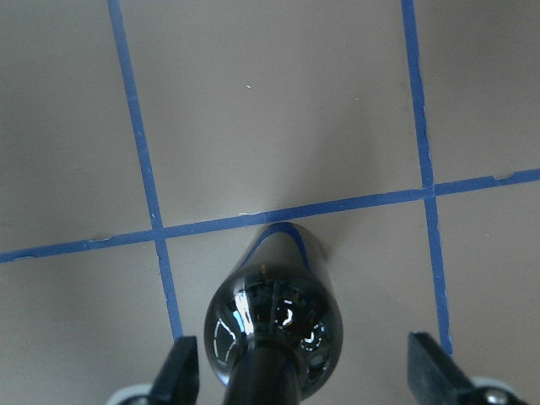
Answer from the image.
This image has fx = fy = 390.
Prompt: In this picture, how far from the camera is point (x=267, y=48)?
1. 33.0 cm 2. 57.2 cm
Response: 1.

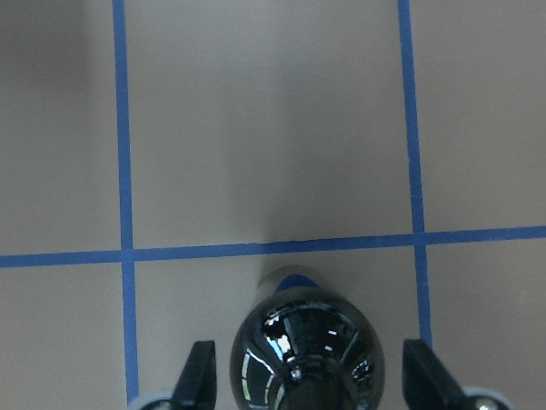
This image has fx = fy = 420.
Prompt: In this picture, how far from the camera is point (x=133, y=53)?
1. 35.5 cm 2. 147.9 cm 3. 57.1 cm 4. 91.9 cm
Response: 1.

